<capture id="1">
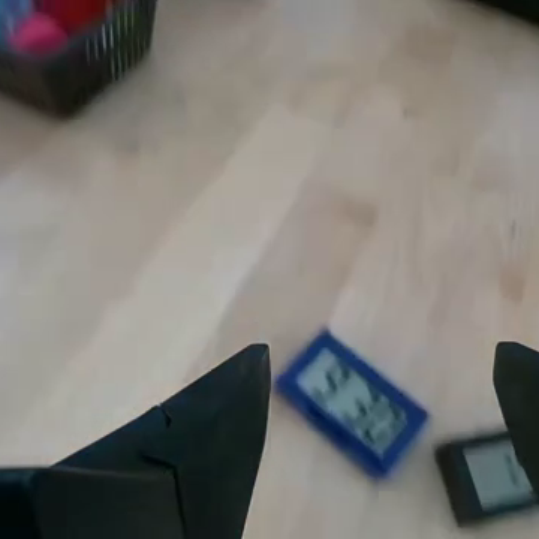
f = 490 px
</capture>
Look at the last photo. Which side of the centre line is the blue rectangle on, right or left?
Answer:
Right.
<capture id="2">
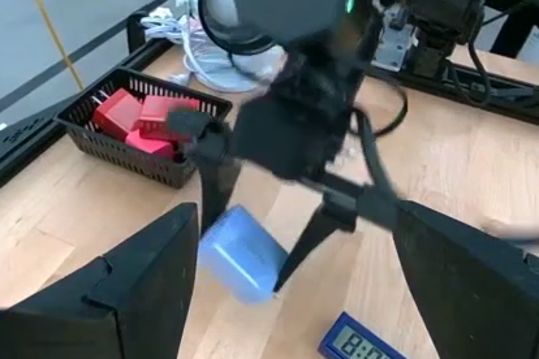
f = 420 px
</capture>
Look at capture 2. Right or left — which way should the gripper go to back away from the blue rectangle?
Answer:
Left.
